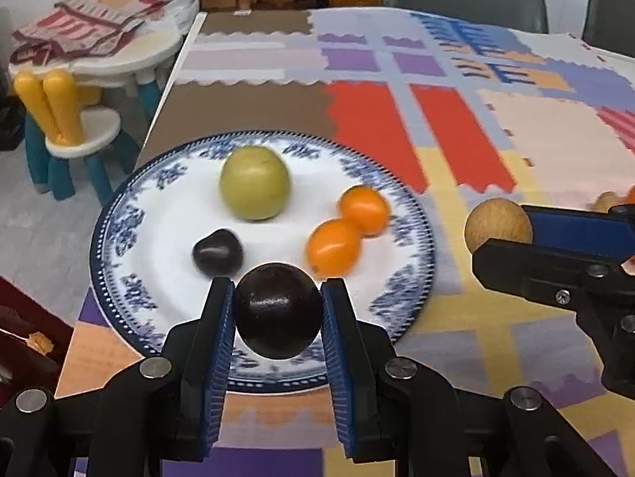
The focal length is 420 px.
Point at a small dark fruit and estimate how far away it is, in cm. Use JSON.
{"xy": [217, 251], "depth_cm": 23.2}
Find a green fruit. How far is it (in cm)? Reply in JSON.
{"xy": [254, 181], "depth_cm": 25.9}
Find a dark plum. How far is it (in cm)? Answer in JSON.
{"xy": [278, 310], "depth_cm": 11.4}
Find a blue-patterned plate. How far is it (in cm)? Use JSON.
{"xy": [120, 225], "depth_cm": 25.9}
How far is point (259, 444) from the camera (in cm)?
17.2
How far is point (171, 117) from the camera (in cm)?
38.4
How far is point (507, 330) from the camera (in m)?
0.214
